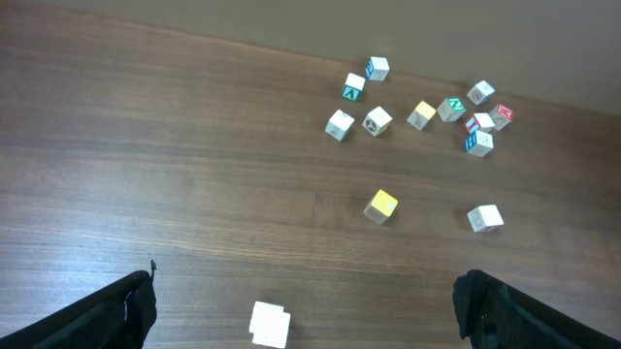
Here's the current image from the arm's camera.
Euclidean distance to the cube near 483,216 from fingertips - 42.8 cm.
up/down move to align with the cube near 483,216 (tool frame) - 17.6 cm down.
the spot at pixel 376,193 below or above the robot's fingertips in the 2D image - Above.
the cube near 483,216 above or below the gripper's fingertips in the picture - Above.
